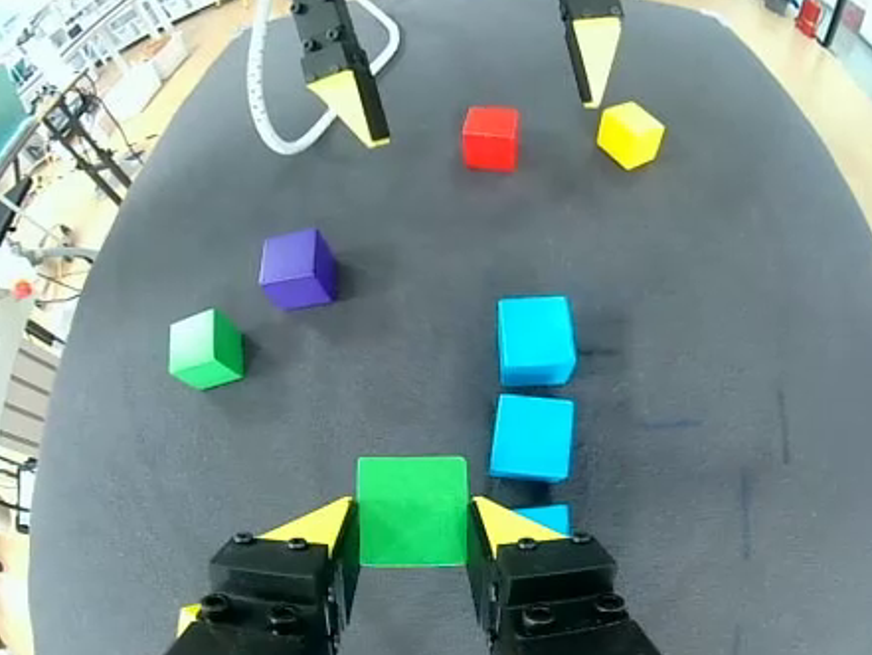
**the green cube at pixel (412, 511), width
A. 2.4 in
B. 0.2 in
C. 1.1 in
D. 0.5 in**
C. 1.1 in

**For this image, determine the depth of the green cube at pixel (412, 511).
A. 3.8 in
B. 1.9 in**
A. 3.8 in

